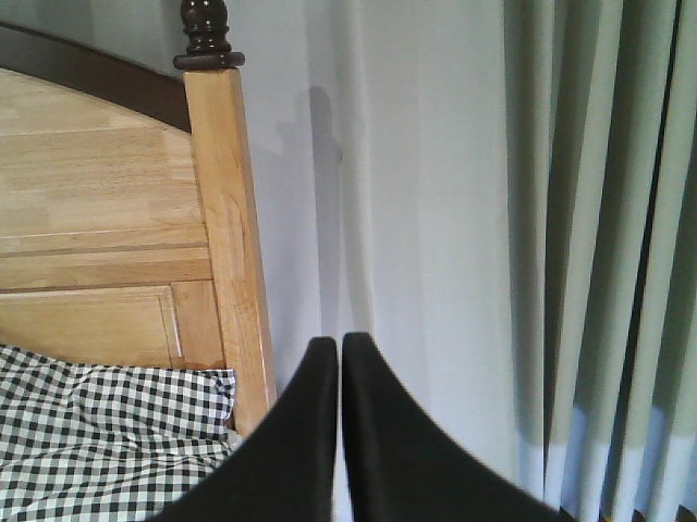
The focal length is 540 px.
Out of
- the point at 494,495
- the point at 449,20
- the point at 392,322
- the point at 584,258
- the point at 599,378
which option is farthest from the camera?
the point at 599,378

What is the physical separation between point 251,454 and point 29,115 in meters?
0.78

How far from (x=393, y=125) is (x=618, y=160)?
0.41 meters

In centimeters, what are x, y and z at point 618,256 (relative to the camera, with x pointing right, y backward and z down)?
(49.7, -96.5, 3.4)

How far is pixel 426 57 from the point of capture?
814mm

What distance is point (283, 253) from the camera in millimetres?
902

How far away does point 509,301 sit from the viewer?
87.7 centimetres

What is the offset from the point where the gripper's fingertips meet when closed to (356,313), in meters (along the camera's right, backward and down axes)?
(0.030, -0.756, 0.095)

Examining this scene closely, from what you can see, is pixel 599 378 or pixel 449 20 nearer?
pixel 449 20

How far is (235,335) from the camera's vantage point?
2.619ft

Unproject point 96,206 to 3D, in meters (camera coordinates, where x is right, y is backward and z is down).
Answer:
(-0.338, -0.758, -0.043)

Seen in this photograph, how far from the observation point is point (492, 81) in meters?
0.81

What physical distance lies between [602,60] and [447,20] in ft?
0.87

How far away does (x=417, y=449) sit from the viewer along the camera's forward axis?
0.07 m

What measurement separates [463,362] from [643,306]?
352 millimetres

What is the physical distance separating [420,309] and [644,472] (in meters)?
0.68

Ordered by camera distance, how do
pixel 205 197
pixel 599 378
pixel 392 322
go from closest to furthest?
1. pixel 205 197
2. pixel 392 322
3. pixel 599 378

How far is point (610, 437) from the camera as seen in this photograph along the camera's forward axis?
107.1 cm

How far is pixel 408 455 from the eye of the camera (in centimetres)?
7.3

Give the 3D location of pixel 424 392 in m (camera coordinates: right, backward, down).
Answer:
(0.147, -0.921, 0.265)

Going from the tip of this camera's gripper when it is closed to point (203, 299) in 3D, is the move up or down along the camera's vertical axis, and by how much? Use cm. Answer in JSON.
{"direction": "down", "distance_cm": 6.3}

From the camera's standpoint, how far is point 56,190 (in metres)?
0.75

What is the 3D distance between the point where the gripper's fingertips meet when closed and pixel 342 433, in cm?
1.5

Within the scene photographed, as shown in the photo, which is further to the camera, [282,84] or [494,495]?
[282,84]

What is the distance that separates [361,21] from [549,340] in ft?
2.19

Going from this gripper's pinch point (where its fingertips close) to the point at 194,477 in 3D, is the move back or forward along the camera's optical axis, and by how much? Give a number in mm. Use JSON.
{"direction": "forward", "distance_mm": 559}

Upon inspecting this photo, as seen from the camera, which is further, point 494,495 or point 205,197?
point 205,197
